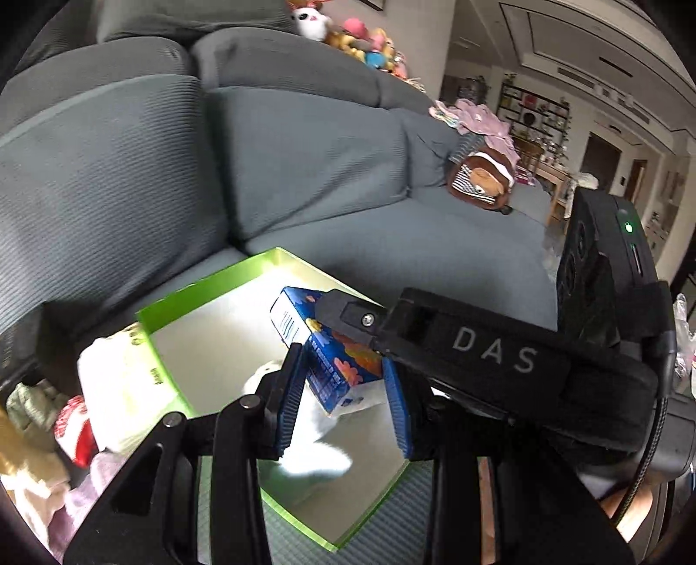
Input: Measure the straight-line distance from the brown plush backpack seen at (478, 178) to the green tray seen at (195, 299). In mm, please. Tell me briefly.
Output: approx 1074 mm
Input: Measure the straight-line distance from the surface at (490, 94) to the surface at (419, 121). In mm, please. Tell me briefly.
Output: approx 3943 mm
Input: Measure the straight-line distance from the surface at (244, 500) to the surface at (543, 125). In mm, please. Tell me briefly.
Output: approx 5113 mm
Input: Measure the straight-line distance from the surface at (350, 186) to the surface at (179, 261). In mm, please. Tell me briefly.
Output: approx 440 mm
Input: Depth of the brown plush backpack seen at (478, 178) from the viewer? In mm, please. Tell me briefly.
Output: Maybe 937 mm.
Input: is the camera less than 200 mm away from the green tray seen at (195, 299)
Output: No
